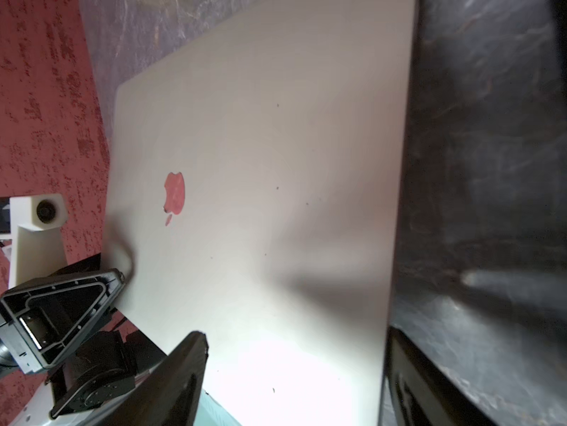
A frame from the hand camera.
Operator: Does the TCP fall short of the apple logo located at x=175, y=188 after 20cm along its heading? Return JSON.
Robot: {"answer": false}
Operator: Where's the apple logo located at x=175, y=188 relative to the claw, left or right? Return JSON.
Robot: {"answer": "left"}
